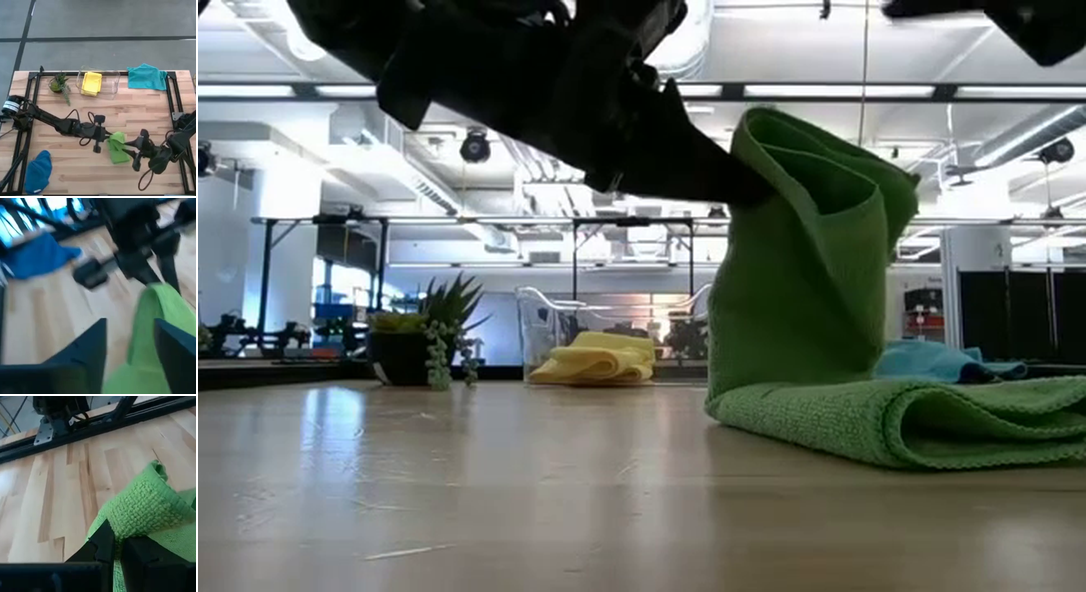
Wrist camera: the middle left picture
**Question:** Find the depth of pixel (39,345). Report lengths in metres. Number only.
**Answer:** 0.35

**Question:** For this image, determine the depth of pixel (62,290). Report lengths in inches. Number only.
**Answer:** 17

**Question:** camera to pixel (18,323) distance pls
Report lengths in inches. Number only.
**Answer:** 16

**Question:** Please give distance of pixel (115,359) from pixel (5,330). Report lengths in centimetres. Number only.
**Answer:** 26

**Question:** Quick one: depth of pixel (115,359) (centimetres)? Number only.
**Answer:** 29

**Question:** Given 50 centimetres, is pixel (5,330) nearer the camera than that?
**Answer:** yes

